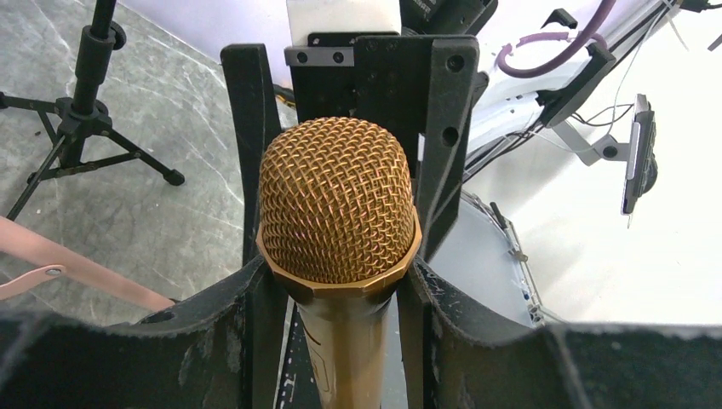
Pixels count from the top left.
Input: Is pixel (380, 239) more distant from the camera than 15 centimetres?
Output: No.
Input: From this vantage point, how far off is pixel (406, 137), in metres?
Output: 0.188 metres.
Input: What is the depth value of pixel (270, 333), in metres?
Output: 0.107 metres.
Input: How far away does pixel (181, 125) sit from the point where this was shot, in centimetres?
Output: 47.8 centimetres.
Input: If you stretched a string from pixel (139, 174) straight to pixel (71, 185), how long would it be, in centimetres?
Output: 6.3 centimetres.
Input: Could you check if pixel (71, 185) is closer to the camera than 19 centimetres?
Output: No.
